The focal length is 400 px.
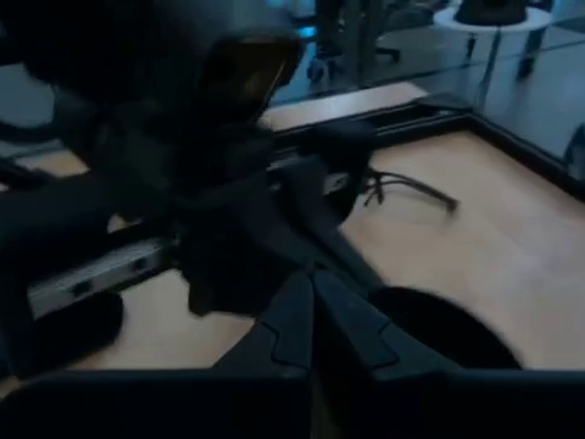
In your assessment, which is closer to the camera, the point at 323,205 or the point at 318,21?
the point at 323,205

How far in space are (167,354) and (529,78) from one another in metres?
3.210

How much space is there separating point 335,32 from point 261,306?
263.2cm

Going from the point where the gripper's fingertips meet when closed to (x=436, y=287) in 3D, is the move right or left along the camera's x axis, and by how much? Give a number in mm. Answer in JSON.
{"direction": "right", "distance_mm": 113}

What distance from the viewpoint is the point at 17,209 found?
10.7 cm

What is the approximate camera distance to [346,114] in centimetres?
58.5

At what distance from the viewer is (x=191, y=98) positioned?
148mm

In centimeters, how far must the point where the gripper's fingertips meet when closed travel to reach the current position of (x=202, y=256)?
5.3

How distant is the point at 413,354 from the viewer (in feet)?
0.209

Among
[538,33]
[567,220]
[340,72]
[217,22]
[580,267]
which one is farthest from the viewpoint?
[538,33]

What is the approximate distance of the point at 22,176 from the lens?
38.7cm

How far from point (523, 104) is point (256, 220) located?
110.90 inches

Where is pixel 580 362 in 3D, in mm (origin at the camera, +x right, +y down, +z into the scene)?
(196, 98, 275)

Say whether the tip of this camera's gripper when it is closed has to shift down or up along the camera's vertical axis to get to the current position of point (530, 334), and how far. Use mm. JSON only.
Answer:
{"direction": "down", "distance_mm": 65}

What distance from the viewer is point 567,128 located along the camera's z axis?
2.199 meters

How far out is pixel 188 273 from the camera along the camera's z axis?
152 mm

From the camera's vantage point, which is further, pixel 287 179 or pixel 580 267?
pixel 580 267

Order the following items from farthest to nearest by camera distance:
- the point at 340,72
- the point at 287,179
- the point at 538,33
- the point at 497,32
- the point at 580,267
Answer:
the point at 538,33 > the point at 340,72 > the point at 497,32 > the point at 580,267 > the point at 287,179

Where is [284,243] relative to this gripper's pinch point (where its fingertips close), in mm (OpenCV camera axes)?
(-9, -11, 31)

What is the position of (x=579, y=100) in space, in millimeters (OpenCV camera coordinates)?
(1735, -720, 2456)

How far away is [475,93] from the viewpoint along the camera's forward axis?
2.596 meters

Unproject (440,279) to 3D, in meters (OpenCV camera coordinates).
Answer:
(0.124, 0.051, 0.338)

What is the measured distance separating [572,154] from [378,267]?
267mm

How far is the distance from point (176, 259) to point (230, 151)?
4.9cm

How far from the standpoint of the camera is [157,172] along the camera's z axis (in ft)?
0.509

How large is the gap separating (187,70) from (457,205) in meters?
0.341

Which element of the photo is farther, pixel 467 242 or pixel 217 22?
pixel 467 242
